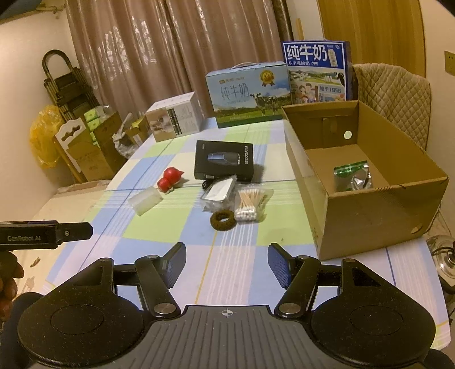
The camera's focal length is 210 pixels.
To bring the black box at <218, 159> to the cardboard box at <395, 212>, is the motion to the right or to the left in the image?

Right

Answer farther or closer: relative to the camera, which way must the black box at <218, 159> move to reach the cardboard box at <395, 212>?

Closer

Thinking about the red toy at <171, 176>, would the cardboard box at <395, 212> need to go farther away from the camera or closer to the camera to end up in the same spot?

Farther

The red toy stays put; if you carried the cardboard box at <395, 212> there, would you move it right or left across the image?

Left

